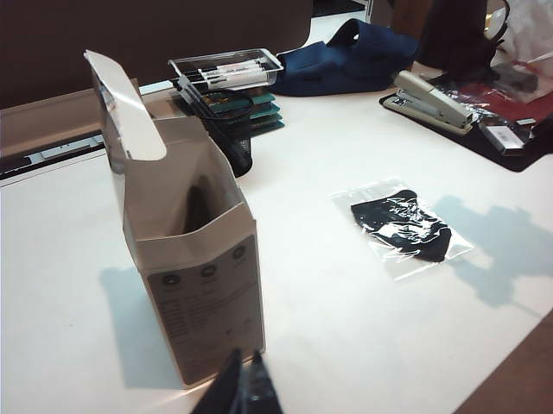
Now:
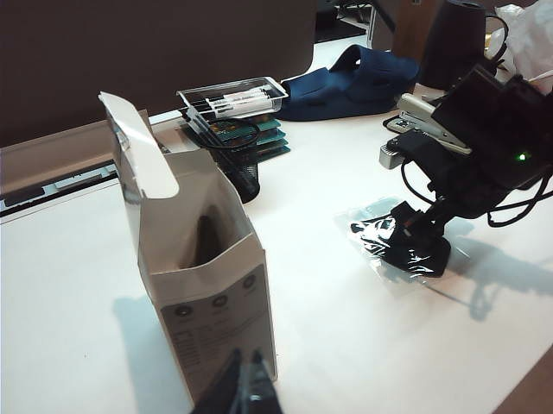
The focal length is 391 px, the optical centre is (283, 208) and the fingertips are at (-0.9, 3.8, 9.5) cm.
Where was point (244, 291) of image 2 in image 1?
[233, 262]
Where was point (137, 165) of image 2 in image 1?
[123, 125]
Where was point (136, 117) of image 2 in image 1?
[123, 78]
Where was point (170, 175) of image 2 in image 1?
[157, 137]
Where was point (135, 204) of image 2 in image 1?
[121, 173]
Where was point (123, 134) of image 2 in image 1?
[109, 94]
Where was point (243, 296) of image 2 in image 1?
[232, 267]
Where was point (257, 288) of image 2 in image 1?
[247, 259]
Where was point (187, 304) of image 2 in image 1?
[174, 272]
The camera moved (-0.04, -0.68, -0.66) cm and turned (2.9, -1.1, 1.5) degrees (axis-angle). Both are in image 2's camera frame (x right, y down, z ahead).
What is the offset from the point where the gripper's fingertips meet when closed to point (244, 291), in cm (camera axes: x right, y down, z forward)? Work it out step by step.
Match in image 1: (233, 262)
Lens distortion: small
With the camera's turn undone = (233, 262) rotated by (-2.9, 1.1, -1.5) degrees = (242, 283)
Shift in y = 283 - 291 = -8 px, too small to triangulate
Estimated depth ≈ 26.5 cm
Right of the camera = (x - centre x) · depth / focal length = (244 - 283) · 26.5 / 391 = -2.6 cm
Down from the camera = (y - centre y) · depth / focal length = (291 - 208) · 26.5 / 391 = 5.6 cm
From the fingertips = (right, down, depth) - fingertips = (-2.6, 5.6, 26.5) - (-0.9, 3.8, 9.5) = (-1.7, 1.8, 17.0) cm
Between the fingers? no
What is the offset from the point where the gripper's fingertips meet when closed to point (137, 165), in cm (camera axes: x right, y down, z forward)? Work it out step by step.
Match in image 1: (123, 125)
Lens distortion: small
With the camera's turn undone = (123, 125) rotated by (-2.9, 1.1, -1.5) degrees = (131, 150)
Shift in y = 150 - 165 = -15 px
Pixels from centre = 150 - 208 = -58 px
Depth = (focal length · move down - pixels from centre · move ahead) / shift = (391 · (-0.68) - (-58) · (-0.66)) / (-15) = (-265.88 - 38.28) / (-15) = -304.16 / (-15) = 20.3 cm
Right of the camera = (x - centre x) · depth / focal length = (137 - 283) · 20.3 / 391 = -7.6 cm
Down from the camera = (y - centre y) · depth / focal length = (165 - 208) · 20.3 / 391 = -2.2 cm
From the fingertips = (right, down, depth) - fingertips = (-7.6, -2.2, 20.3) - (-0.9, 3.8, 9.5) = (-6.7, -6.0, 10.8) cm
Between the fingers? no
